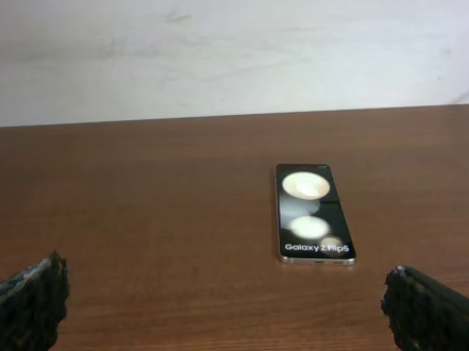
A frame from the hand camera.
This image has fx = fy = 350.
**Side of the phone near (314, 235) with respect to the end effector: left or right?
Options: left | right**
right

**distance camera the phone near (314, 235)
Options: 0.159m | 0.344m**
0.344m

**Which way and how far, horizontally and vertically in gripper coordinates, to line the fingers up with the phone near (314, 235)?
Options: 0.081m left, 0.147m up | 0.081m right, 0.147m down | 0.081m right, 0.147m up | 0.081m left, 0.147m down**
0.081m right, 0.147m down

